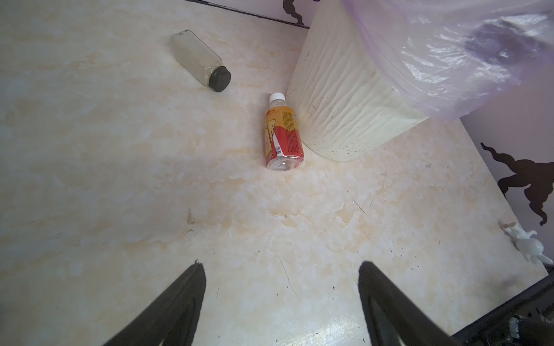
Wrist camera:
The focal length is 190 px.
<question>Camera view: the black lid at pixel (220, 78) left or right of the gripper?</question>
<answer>left</answer>
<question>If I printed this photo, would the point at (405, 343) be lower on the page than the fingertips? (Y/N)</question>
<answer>Y</answer>
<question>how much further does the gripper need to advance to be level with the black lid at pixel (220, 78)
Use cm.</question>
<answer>30.4</answer>
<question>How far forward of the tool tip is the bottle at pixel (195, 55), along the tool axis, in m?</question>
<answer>0.312</answer>
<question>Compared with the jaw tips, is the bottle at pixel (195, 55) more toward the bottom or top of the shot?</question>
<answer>top</answer>
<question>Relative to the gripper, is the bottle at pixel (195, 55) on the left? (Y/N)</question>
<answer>Y</answer>
